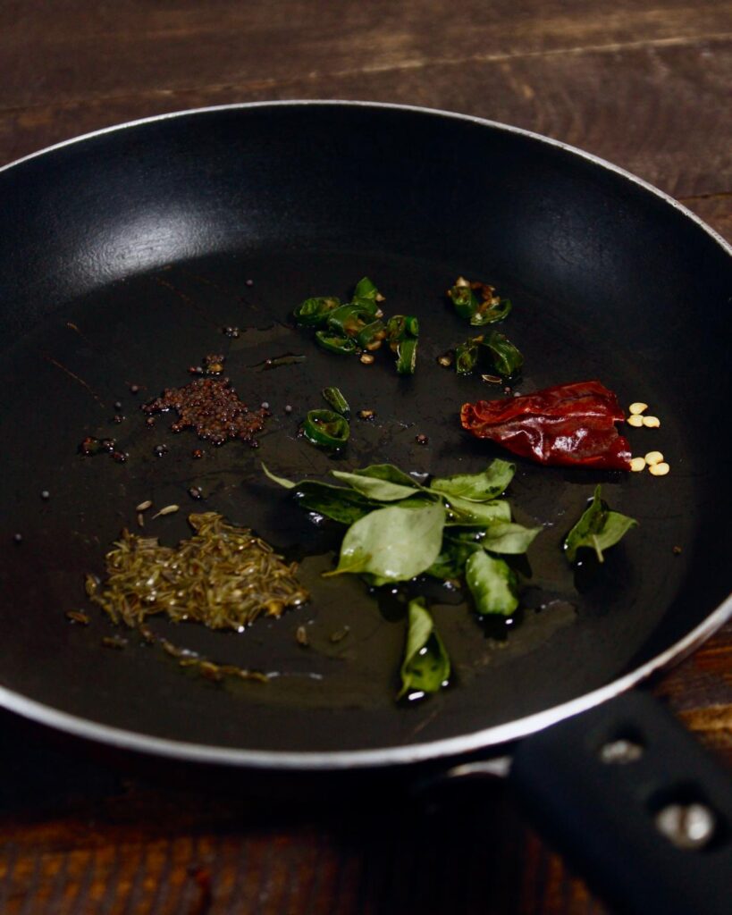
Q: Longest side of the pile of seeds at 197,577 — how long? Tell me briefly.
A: close to 5.7 centimeters
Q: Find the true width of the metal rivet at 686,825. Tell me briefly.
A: Close to 1.2 centimeters.
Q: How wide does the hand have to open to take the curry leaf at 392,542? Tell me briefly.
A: Just about 2.1 centimeters.
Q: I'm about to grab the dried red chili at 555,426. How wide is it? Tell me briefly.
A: That'd be about 2.4 centimeters.
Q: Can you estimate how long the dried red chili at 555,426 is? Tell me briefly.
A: Estimated 5.0 centimeters.
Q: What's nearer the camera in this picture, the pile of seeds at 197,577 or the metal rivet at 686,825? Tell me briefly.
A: The metal rivet is nearer the lens.
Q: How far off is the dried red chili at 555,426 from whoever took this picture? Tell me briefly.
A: That's 43.3 centimeters.
